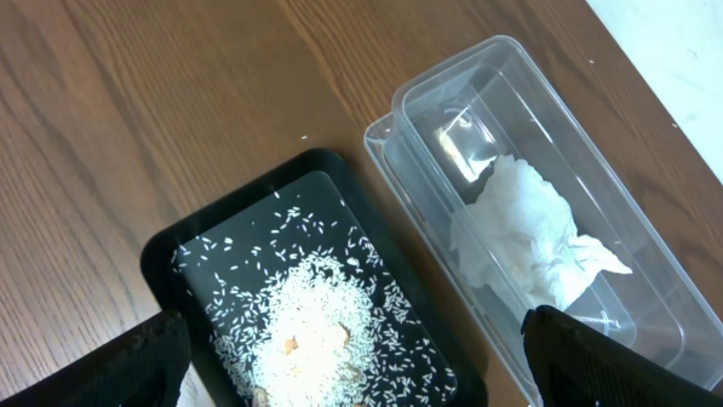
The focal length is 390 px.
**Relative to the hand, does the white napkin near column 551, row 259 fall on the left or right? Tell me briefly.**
Looks like right.

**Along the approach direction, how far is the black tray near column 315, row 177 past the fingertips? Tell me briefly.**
0.278 metres from the fingertips.

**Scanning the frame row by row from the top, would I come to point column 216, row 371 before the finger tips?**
No.

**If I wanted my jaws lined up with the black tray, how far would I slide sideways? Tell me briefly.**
0.037 metres to the left.

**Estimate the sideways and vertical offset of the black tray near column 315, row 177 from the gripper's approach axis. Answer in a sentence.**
Go 0.037 metres to the left and 0.085 metres down.

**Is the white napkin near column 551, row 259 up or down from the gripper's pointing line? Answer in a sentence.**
Move down.

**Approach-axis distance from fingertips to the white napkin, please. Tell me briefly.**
0.230 metres ahead.

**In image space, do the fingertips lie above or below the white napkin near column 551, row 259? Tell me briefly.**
In the image, the fingertips are below the white napkin near column 551, row 259.

